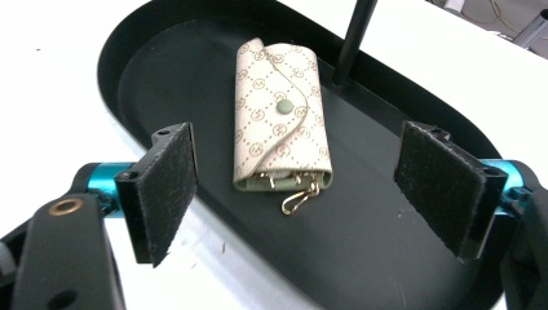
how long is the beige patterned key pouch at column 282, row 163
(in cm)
Approximately 11.9 cm.

